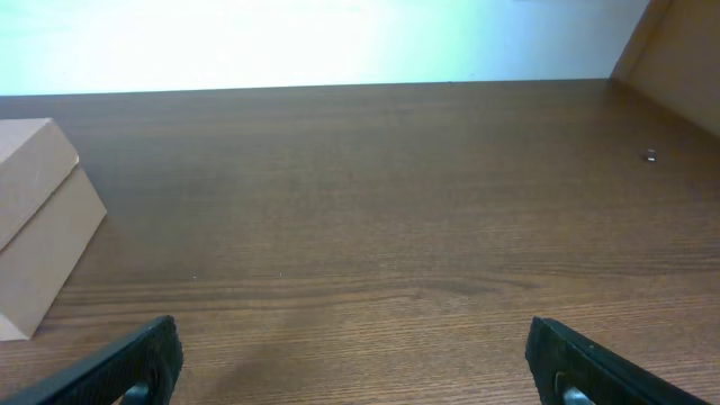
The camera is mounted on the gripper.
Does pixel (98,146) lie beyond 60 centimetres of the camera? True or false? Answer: False.
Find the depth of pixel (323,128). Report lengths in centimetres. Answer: 48.4 centimetres.
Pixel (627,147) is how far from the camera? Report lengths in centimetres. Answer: 46.4 centimetres.
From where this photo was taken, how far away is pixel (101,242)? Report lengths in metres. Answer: 0.320 metres.
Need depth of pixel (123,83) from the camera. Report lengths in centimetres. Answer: 55.7 centimetres.
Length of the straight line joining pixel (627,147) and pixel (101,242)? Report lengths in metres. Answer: 0.599 metres.
